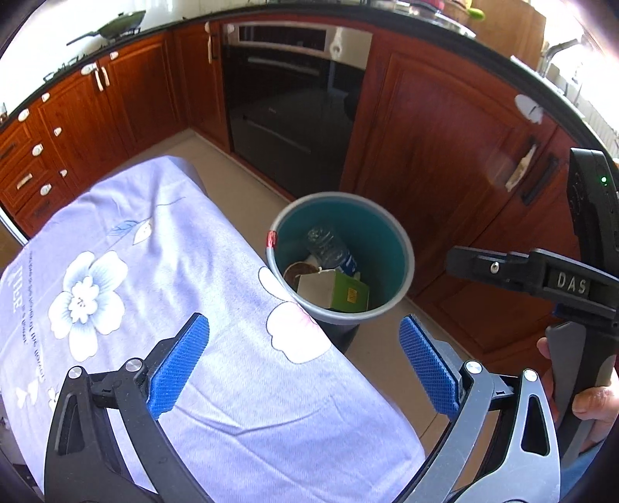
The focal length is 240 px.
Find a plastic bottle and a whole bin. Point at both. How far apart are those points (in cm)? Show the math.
Plastic bottle: at (323, 243), depth: about 42.3 cm
Whole bin: at (381, 248), depth: about 44.0 cm
Difference in the image plane: about 11.5 cm
Depth difference = 44.0 - 42.3 = 1.7 cm
Straight-line distance = sqrt(difference in the image plane^2 + depth difference^2) = sqrt(11.5^2 + 1.7^2) = 11.6 cm
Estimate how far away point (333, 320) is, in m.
0.293
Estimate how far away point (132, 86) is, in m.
0.745
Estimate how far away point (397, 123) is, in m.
0.406
